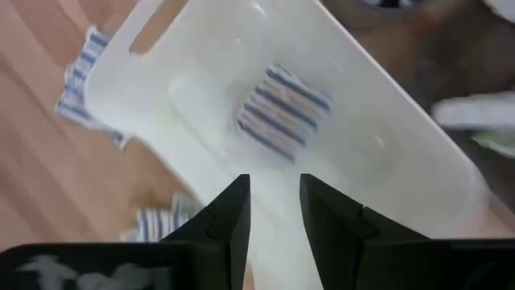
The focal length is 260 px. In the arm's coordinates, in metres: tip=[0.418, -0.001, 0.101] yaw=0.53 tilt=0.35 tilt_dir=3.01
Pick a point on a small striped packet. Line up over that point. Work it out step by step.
Small striped packet: pixel (285, 109)
Where the gripper would land: (306, 148)
Offset right in the picture ≈ -0.019 m
Offset up in the picture ≈ 0.031 m
Picture right, in the arm's axes = (cos(yaw), sin(yaw)) = (cos(0.53), sin(0.53)) = (0.863, 0.506)
Picture up, in the arm's axes = (-sin(yaw), cos(yaw)) = (-0.506, 0.863)
Move = offset right × picture right + offset up × picture up = -0.019 × (0.863, 0.506) + 0.031 × (-0.506, 0.863) = (-0.032, 0.017) m
New position = tip + move = (0.418, -0.001) + (-0.032, 0.017) = (0.386, 0.016) m
Length of the move = √((-0.032)² + 0.017²) = 0.036 m
Already lined up (within 0.02 m)? 0.036 ≥ 0.02, so no
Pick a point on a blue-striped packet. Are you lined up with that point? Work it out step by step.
Blue-striped packet: pixel (70, 109)
Where the gripper would land: (306, 148)
Offset right in the picture ≈ -0.228 m
Offset up in the picture ≈ 0.029 m
Picture right, in the arm's axes = (cos(yaw), sin(yaw)) = (cos(0.53), sin(0.53)) = (0.863, 0.506)
Picture up, in the arm's axes = (-sin(yaw), cos(yaw)) = (-0.506, 0.863)
Move = offset right × picture right + offset up × picture up = -0.228 × (0.863, 0.506) + 0.029 × (-0.506, 0.863) = (-0.211, -0.090) m
New position = tip + move = (0.418, -0.001) + (-0.211, -0.090) = (0.207, -0.091) m
Length of the move = √((-0.211)² + (-0.090)²) = 0.229 m
Lined up (within 0.02 m)? 0.229 ≥ 0.02, so no
